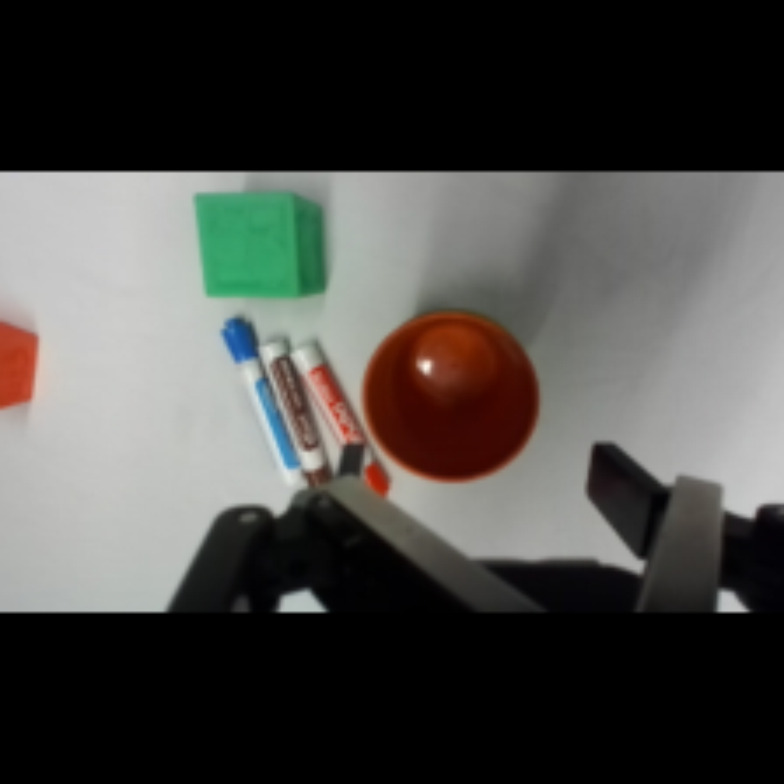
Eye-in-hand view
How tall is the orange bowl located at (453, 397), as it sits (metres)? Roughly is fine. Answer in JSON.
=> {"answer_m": 0.09}
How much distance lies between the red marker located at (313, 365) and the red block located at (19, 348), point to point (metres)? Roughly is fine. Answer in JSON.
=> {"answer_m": 0.22}
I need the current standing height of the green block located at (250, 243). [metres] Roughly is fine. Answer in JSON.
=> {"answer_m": 0.05}
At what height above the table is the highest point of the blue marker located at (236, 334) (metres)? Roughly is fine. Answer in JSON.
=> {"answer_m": 0.02}
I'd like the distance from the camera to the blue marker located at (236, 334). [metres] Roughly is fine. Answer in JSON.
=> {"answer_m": 0.28}
